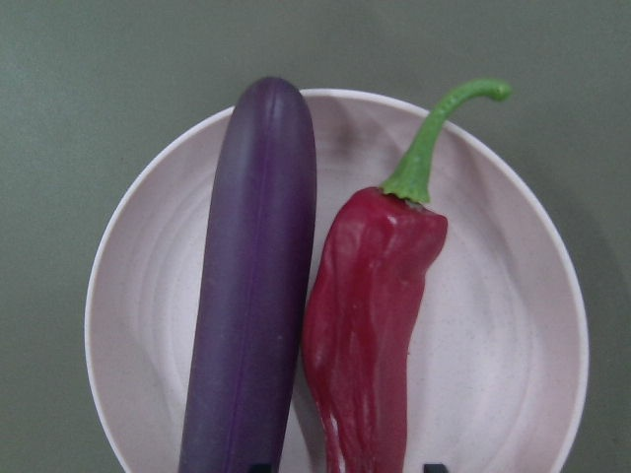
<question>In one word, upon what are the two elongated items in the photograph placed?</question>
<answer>Plate</answer>
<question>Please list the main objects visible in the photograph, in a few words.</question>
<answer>Eggplant, red pepper, plate</answer>
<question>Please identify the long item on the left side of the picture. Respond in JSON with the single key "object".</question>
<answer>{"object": "eggplant"}</answer>
<question>Estimate depth: the purple eggplant at (252, 295). Answer in a sentence.</question>
<answer>In this image, the depth of the purple eggplant at (252, 295) is roughly 0.158 meters.</answer>
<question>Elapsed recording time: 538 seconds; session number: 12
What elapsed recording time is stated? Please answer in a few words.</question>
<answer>538 seconds</answer>
